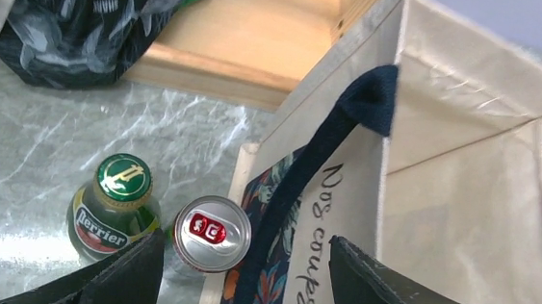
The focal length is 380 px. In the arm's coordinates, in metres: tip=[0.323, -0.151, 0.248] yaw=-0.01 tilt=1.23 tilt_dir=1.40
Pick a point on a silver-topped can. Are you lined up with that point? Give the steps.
Silver-topped can: pixel (210, 235)
Spot straight below the gripper: (187, 270)
Offset right in the image: about 0.013 m
Offset up in the image: about 0.023 m
Image right, in the arm's axes = (cos(yaw), sin(yaw)) = (cos(-0.01), sin(-0.01)) = (1.000, -0.010)
Image up, in the arm's axes = (-sin(yaw), cos(yaw)) = (0.010, 1.000)
Move = offset right * image right + offset up * image up = 0.013 * (1.000, -0.010) + 0.023 * (0.010, 1.000) = (0.013, 0.023) m
Goal = tip + move = (0.323, -0.151) + (0.013, 0.023) = (0.336, -0.128) m
Distance to move = sqrt(0.013^2 + 0.023^2) = 0.026 m
Lined up (within 0.02 m)? 0.026 >= 0.02, so no
